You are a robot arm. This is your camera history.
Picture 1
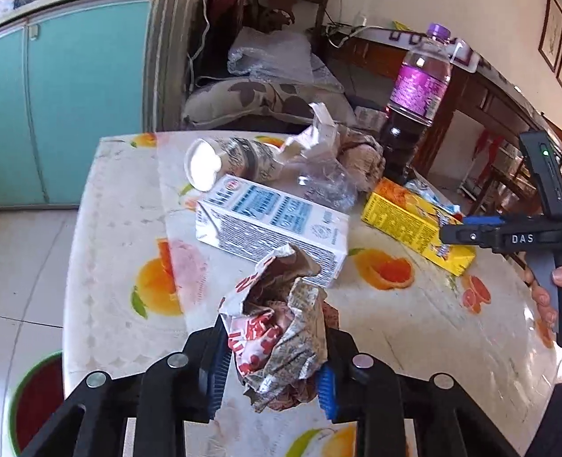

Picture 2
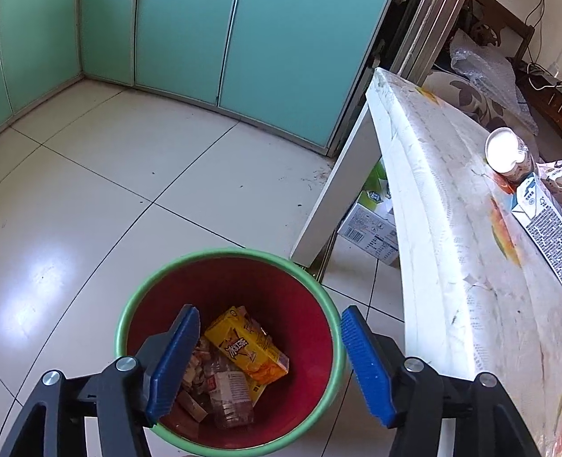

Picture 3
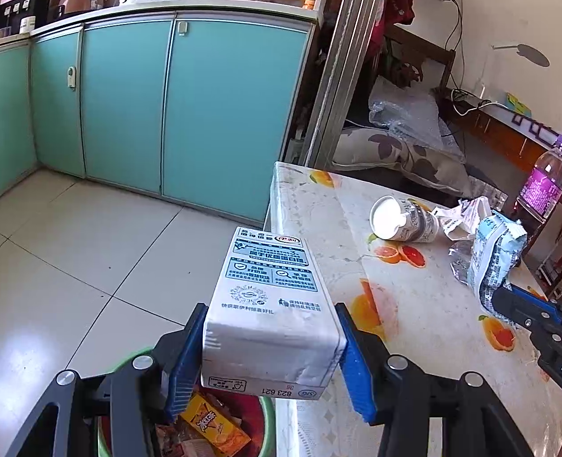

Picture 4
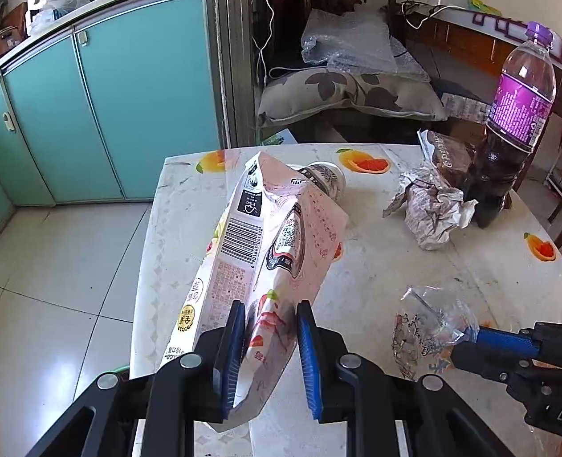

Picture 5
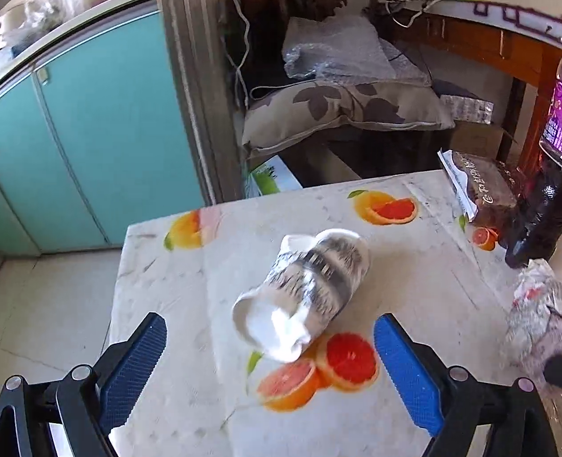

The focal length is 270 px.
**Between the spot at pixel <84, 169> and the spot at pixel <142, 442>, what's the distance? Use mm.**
765 mm

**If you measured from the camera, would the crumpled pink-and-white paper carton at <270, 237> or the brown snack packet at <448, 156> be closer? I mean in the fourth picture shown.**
the crumpled pink-and-white paper carton

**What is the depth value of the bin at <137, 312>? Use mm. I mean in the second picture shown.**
261 mm

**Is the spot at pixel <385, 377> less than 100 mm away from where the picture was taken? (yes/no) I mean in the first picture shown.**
yes

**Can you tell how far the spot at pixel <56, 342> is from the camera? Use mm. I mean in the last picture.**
589 mm

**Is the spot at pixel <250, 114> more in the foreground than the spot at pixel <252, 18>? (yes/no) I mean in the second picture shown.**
no

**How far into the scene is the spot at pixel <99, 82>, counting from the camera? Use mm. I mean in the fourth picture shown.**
593 mm

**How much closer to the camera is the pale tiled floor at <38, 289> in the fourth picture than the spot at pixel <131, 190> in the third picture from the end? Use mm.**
346 mm

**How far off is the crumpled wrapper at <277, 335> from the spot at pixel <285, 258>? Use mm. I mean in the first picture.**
28 mm

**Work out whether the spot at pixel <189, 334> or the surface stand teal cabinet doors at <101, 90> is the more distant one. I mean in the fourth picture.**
the surface stand teal cabinet doors at <101, 90>

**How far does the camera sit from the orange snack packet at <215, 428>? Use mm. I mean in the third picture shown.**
370 mm

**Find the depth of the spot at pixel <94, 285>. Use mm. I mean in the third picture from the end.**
646 mm

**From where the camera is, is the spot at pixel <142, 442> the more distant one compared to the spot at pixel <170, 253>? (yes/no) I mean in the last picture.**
no

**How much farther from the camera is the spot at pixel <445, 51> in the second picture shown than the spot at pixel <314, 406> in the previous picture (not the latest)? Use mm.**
518 mm

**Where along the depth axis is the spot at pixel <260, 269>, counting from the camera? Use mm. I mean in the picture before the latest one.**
124 mm

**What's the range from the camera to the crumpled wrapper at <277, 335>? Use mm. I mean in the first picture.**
83 mm

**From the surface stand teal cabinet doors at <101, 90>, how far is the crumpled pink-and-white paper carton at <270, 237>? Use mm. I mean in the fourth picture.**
826 mm

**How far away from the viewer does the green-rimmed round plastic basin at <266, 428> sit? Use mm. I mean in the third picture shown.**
274 mm

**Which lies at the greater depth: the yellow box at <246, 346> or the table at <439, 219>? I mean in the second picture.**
the yellow box

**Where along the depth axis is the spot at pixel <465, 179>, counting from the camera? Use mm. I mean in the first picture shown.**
1794 mm

